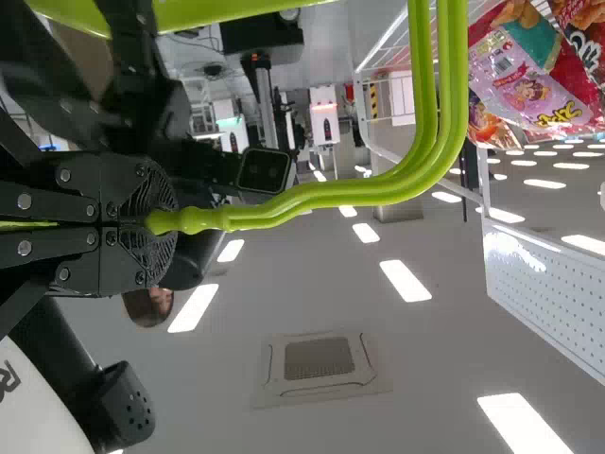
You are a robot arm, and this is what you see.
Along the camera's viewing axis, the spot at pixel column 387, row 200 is 6.6 in out.
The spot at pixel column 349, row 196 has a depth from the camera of 6.8 in.
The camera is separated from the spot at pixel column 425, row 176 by 6.4 in.
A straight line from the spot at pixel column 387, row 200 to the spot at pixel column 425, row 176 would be 0.8 in long.
